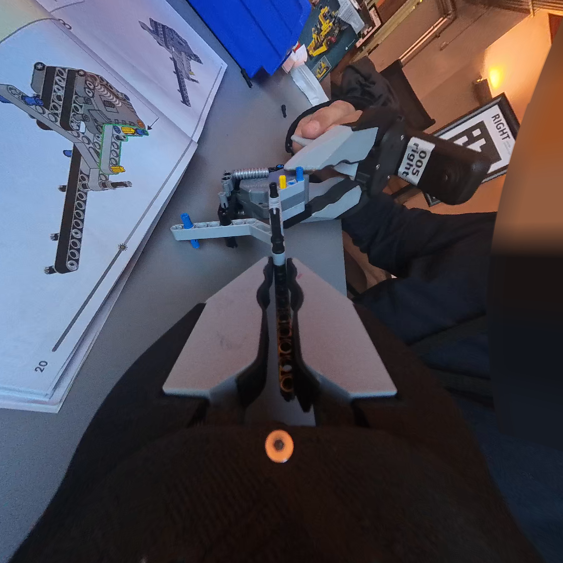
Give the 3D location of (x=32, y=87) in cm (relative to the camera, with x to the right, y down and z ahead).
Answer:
(-11.8, -9.2, 11.2)

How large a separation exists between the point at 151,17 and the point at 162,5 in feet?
0.141

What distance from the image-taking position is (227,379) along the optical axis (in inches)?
2.62

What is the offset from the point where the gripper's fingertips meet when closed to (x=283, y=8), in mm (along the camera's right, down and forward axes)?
(2, -313, 131)

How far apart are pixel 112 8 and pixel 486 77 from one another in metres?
6.455

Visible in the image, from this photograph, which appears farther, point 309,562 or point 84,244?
point 84,244

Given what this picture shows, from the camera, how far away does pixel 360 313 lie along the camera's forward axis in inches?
3.55

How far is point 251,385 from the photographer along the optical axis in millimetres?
71

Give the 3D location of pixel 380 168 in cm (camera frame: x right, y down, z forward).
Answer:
(10.1, -11.5, 24.0)

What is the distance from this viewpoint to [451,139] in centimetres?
84.7

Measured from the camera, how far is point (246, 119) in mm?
294

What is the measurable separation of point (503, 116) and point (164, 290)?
1158mm

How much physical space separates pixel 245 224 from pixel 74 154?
0.091 m

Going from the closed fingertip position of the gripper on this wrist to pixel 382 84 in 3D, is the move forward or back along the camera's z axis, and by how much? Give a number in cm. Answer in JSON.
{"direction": "forward", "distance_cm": 81.1}

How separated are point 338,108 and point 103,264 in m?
0.233

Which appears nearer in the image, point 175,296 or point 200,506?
point 200,506

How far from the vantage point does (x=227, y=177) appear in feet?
0.549

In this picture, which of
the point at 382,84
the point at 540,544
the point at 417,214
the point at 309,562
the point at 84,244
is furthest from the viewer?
the point at 382,84

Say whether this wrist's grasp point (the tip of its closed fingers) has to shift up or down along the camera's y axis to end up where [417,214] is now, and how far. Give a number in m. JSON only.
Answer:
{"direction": "up", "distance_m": 0.108}

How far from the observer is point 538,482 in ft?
0.624

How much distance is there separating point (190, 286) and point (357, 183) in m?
0.185

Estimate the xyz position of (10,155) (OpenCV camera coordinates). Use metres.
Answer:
(-0.117, -0.054, 0.102)

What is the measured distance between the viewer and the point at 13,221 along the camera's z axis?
0.319ft

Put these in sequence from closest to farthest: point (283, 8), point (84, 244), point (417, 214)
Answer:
point (84, 244) → point (283, 8) → point (417, 214)

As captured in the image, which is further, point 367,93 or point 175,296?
point 367,93

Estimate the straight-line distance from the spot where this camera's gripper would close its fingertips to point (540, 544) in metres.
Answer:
0.294

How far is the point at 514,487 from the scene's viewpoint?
195 millimetres
